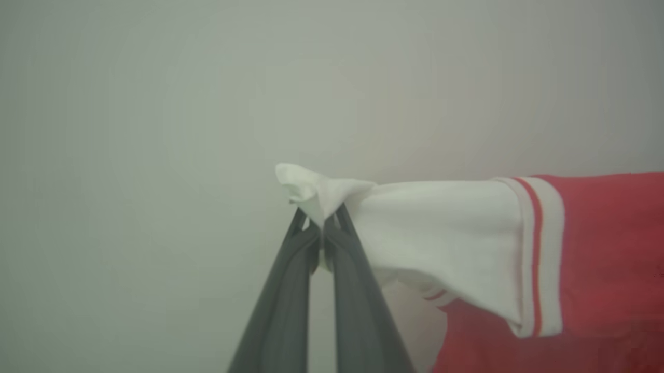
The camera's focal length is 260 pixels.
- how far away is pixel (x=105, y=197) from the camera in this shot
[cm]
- 30.6 centimeters.
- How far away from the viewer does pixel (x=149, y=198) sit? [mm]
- 310 millimeters.
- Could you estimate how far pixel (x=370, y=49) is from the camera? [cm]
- 24.8 centimeters.
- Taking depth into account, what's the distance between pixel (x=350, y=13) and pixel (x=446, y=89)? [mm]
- 129 millimeters.
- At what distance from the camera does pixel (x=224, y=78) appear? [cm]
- 26.6 centimeters.
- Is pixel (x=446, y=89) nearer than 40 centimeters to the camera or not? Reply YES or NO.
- YES.
